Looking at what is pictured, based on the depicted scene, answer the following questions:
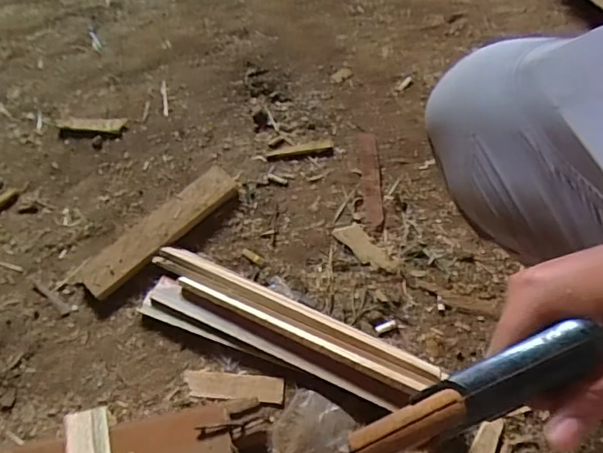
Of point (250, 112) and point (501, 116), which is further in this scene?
point (250, 112)

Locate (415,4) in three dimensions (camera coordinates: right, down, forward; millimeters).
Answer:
(221, -430, 1010)

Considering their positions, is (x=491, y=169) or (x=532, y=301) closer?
(x=532, y=301)

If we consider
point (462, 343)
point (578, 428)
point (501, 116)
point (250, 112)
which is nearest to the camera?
point (578, 428)

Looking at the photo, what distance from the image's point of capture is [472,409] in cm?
27.4

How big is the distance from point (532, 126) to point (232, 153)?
0.50m

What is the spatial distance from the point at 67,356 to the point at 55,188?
0.880 feet

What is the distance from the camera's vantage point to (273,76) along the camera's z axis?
910 mm

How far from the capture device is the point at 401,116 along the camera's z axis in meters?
0.88

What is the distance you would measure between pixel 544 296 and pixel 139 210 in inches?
24.66

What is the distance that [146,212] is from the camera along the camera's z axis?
30.72 inches

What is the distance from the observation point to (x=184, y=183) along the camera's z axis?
80.7 cm

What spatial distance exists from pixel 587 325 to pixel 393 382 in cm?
37.9

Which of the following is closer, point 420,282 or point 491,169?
point 491,169

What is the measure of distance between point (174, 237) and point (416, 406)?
520 millimetres

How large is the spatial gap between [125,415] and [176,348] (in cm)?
9.9

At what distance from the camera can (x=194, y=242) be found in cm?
74.7

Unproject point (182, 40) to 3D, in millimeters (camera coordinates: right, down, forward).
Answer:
(-211, -331, 928)

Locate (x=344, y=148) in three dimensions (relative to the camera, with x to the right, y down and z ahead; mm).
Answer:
(69, -124, 835)

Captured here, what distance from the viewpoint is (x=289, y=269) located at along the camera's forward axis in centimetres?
73.4

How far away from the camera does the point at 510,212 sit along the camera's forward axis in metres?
0.46

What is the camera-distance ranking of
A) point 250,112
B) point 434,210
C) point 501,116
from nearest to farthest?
point 501,116 < point 434,210 < point 250,112

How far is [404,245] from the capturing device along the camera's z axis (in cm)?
75.4
